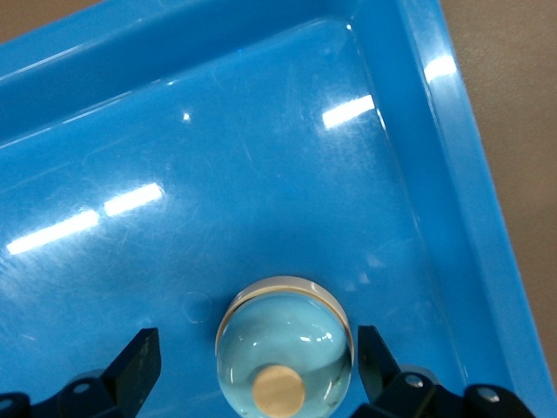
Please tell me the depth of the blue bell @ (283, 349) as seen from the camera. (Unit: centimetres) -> 12.7 cm.
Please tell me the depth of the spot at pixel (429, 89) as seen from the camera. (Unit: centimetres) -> 12.3 cm.
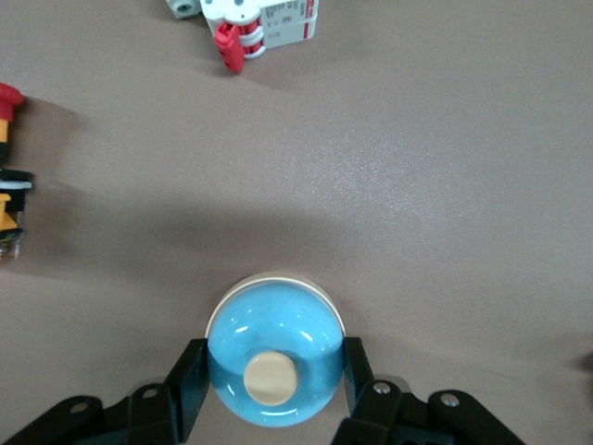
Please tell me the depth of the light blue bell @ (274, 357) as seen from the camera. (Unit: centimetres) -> 13.0 cm.
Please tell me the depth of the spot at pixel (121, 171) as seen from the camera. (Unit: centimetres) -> 16.3 cm.
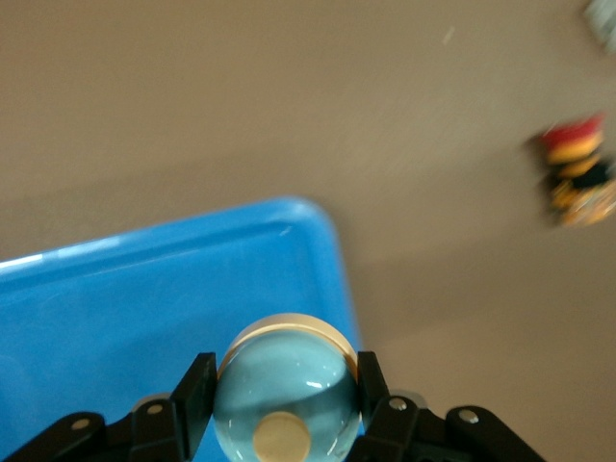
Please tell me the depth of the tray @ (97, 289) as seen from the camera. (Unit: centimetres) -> 28.3 cm.
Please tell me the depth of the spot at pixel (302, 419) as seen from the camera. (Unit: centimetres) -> 12.6 cm.
